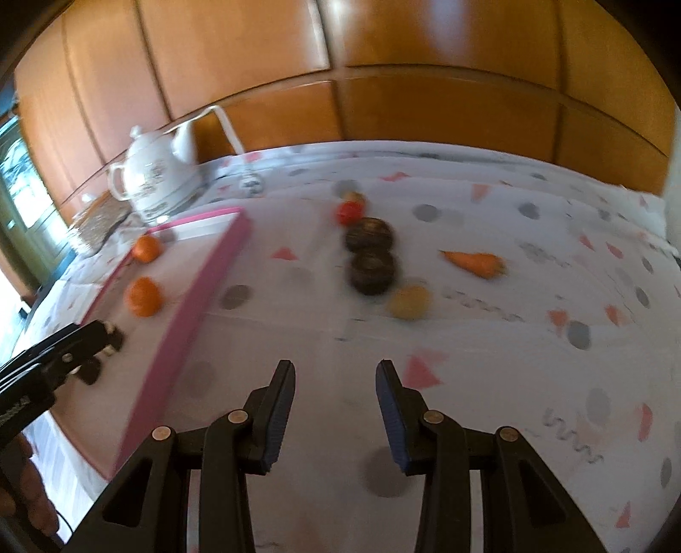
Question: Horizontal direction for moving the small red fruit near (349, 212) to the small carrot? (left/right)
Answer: Right.

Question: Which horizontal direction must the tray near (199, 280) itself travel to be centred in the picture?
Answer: Right.

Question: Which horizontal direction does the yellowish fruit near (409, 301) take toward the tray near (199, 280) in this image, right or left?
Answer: Left.

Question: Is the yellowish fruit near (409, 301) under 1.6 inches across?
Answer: Yes.

